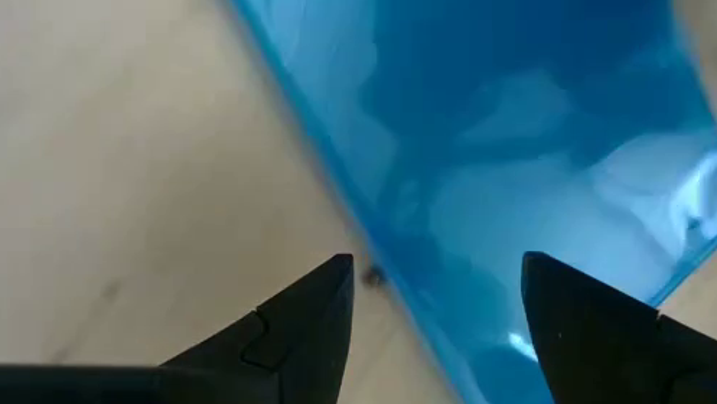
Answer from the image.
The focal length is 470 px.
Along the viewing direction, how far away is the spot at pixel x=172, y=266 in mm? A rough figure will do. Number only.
116

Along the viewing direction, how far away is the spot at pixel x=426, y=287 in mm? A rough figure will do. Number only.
139

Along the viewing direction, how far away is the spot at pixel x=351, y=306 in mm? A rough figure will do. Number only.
101

